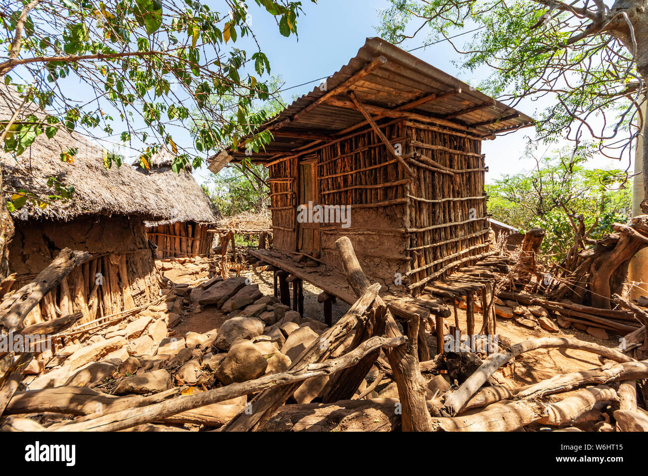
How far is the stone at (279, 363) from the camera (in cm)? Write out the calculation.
Edge pixels: (266, 361), (291, 361)
True size: about 30.2 cm
Size in pixels = 291 - 266 = 25 px
Focal length: about 270 px
Depth = focal length * true size / size in pixels = 270 * 30.2 / 25 = 326.2 cm
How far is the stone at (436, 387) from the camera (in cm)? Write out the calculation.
Edge pixels: (426, 398), (450, 385)
True size: about 32.6 cm
Size in pixels = sqrt((450 - 426)^2 + (398 - 385)^2) = 27 px
Depth = focal length * true size / size in pixels = 270 * 32.6 / 27 = 326.0 cm
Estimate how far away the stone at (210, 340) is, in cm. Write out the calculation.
Edge pixels: (218, 329), (200, 347)
True size: about 43.0 cm
Size in pixels = sqrt((218 - 200)^2 + (347 - 329)^2) = 25 px
Depth = focal length * true size / size in pixels = 270 * 43.0 / 25 = 464.4 cm
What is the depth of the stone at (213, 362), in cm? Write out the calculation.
Edge pixels: (203, 358), (224, 358)
True size: about 29.1 cm
Size in pixels = 224 - 203 = 21 px
Depth = focal length * true size / size in pixels = 270 * 29.1 / 21 = 374.1 cm
